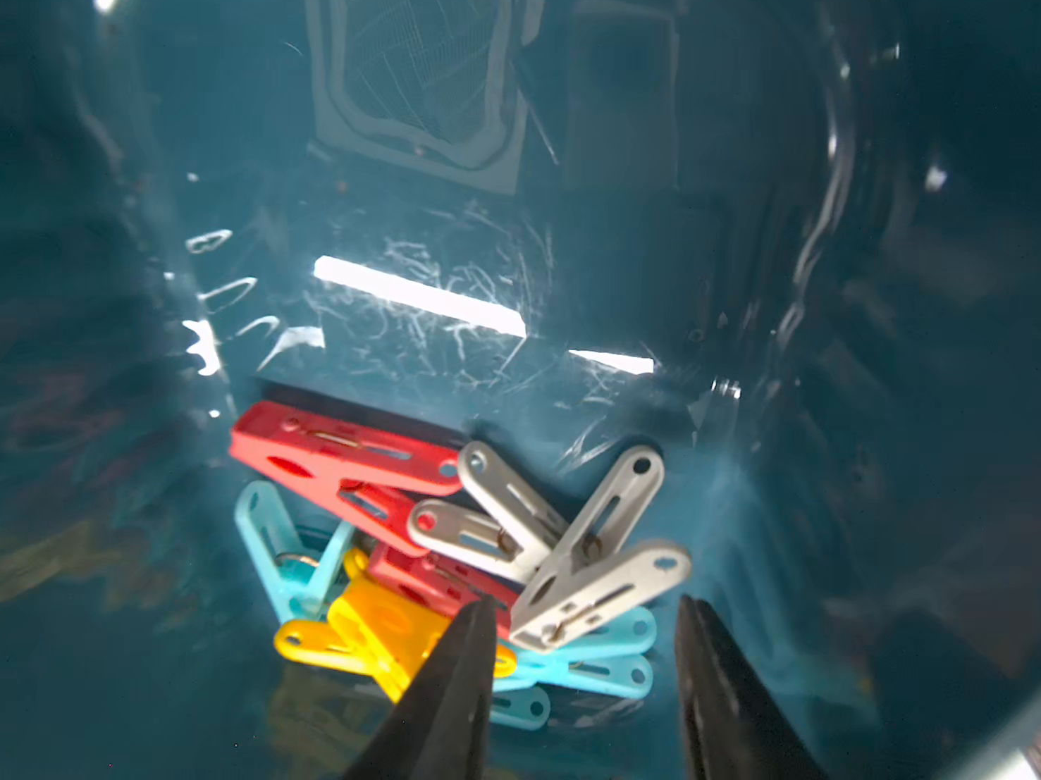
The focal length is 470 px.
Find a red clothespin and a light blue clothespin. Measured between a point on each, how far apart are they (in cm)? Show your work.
Red clothespin: pixel (431, 578), depth ≈ 13.7 cm
Light blue clothespin: pixel (295, 576), depth ≈ 14.2 cm
Gap in the image plane ≈ 4.2 cm
Depth gap = 14.2 − 13.7 = 0.5 cm
Straight-line distance = √(gap in the image plane² + depth gap²) = √(4.2² + 0.5²) = 4.2 cm
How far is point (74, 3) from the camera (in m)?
0.082
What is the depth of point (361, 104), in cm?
8.7
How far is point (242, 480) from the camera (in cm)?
13.6
